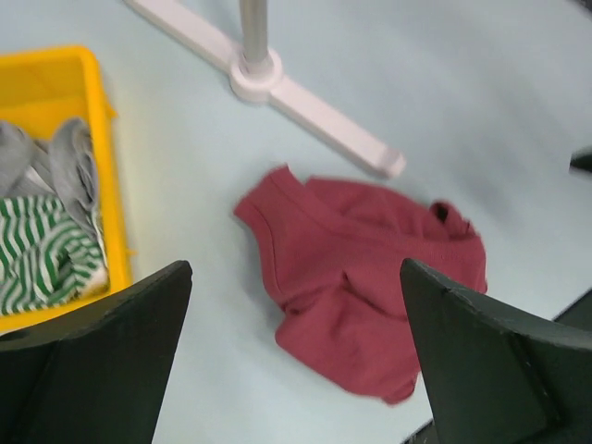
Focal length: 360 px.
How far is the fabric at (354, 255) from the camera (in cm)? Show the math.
Actual span ≈ 18.0 cm
Edges: (287, 350), (399, 194)
Span in the image = √((399 − 287)² + (350 − 194)²) = 192 px
Distance = focal length × actual span ÷ span in the image = 360 × 18.0 ÷ 192 = 33.8 cm
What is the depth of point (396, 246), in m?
0.311
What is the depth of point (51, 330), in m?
0.077
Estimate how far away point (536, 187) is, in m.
0.405
